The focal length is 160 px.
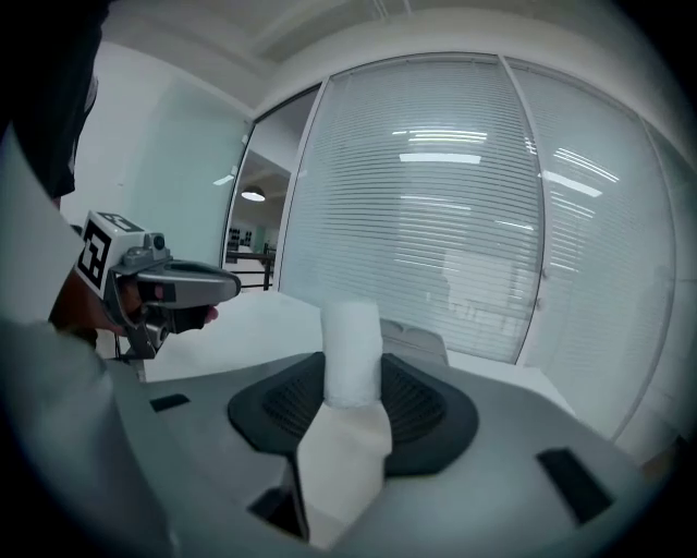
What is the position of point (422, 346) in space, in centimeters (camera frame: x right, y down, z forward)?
(15.2, 15.1, 32.0)

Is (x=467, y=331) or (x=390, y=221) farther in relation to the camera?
(x=390, y=221)

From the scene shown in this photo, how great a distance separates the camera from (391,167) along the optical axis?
57.9 centimetres

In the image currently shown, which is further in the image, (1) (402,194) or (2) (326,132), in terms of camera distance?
(2) (326,132)

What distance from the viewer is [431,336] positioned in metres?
0.370

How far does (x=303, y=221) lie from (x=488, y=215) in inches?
30.51

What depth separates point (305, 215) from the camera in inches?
30.38

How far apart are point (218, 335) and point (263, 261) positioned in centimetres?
222.8

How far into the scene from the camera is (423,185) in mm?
529

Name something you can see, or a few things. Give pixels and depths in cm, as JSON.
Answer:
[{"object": "small white cylinder", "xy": [352, 354], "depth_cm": 9.3}]

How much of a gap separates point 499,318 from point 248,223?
3.154 metres

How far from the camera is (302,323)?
538 mm

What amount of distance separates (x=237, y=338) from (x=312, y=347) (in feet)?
0.648

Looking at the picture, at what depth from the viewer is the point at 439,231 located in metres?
0.513

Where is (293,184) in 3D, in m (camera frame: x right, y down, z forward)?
(-0.312, -0.495, 0.802)

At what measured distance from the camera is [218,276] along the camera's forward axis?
0.134m

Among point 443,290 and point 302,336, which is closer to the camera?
point 302,336

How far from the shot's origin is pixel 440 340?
1.152 ft
